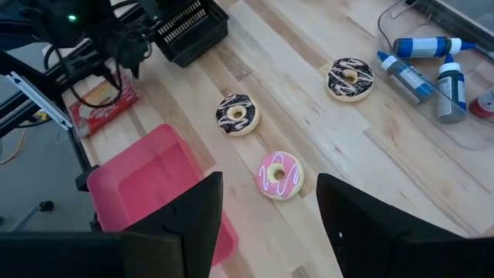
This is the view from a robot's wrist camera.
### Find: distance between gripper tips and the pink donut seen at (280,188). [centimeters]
Approximately 31.2 cm.

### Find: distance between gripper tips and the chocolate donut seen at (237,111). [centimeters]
Approximately 37.8 cm.

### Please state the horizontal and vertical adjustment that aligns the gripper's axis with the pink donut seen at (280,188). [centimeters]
4.3 cm to the right, then 16.2 cm down.

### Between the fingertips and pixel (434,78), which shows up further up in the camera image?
Pixel (434,78).

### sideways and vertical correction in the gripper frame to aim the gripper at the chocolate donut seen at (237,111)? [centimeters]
3.1 cm to the left, then 6.2 cm down.

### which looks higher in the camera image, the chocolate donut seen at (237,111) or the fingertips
The chocolate donut seen at (237,111).

